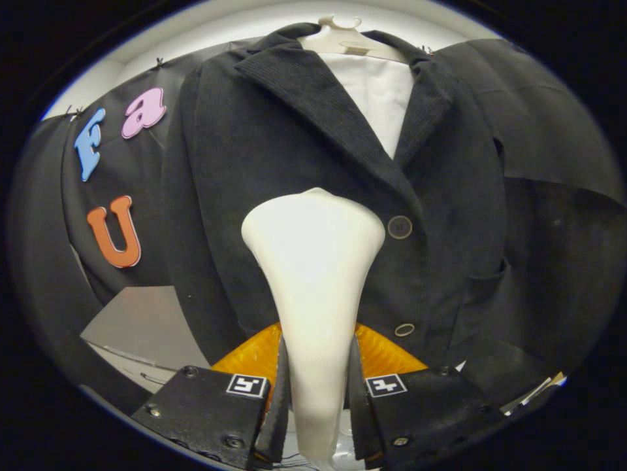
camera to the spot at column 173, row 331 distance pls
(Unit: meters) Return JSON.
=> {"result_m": 0.281}
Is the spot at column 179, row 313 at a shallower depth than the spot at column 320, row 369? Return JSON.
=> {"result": false}
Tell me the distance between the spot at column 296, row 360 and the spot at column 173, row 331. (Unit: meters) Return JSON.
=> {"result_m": 0.337}
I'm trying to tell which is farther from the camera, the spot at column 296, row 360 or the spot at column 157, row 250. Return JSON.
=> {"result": "spot at column 157, row 250"}
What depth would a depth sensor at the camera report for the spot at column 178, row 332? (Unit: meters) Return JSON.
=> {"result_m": 0.281}
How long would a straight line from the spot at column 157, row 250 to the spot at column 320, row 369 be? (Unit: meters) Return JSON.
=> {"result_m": 0.746}
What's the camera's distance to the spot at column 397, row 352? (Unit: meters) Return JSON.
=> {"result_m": 0.087}
